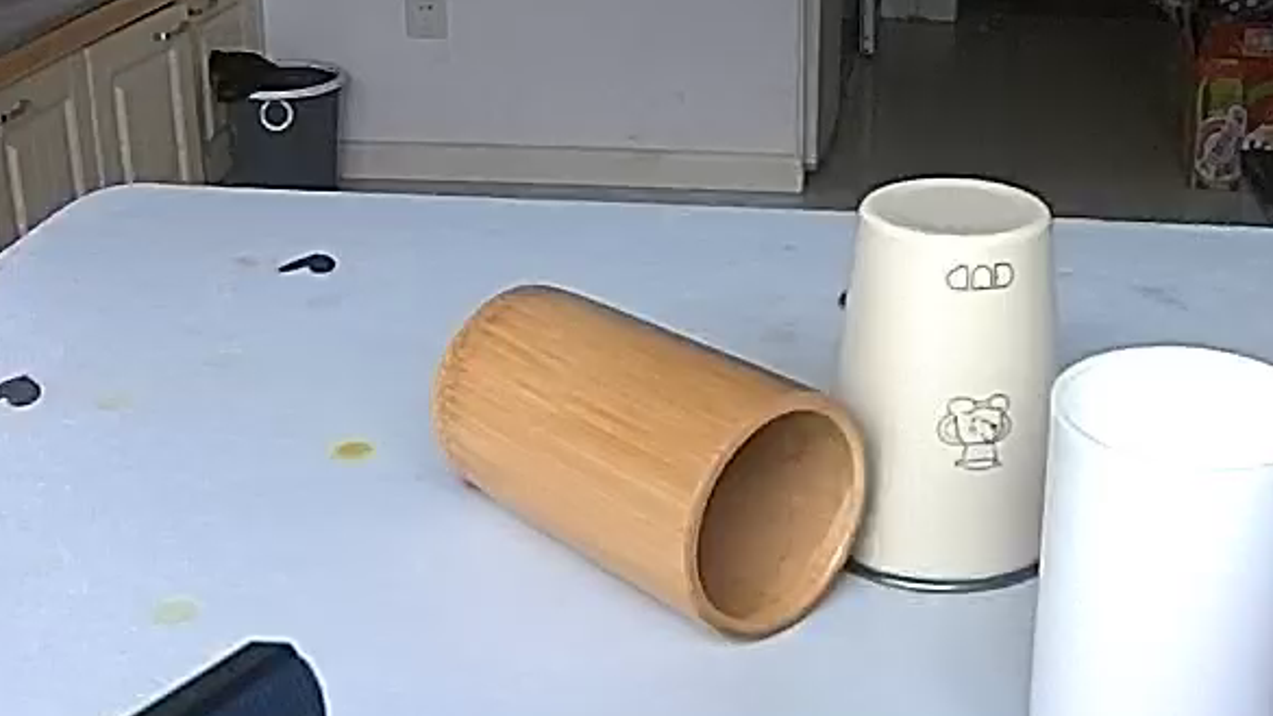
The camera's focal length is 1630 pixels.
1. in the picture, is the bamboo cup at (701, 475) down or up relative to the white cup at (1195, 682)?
up
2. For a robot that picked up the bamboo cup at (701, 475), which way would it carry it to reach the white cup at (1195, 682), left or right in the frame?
right
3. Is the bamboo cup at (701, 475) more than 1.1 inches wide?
Yep.
